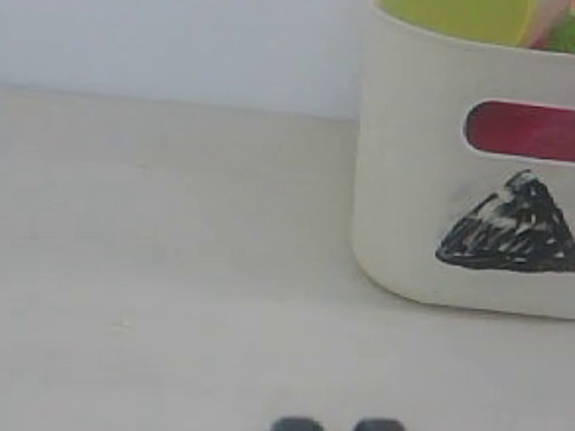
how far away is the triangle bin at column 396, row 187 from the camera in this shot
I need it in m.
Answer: 0.457m
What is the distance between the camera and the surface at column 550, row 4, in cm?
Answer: 62.7cm
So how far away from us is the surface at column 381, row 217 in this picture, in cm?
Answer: 47.3cm
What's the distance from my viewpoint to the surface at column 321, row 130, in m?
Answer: 0.668m
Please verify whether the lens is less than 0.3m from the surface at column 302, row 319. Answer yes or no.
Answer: no
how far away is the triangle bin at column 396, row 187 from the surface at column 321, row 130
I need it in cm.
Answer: 21.7cm
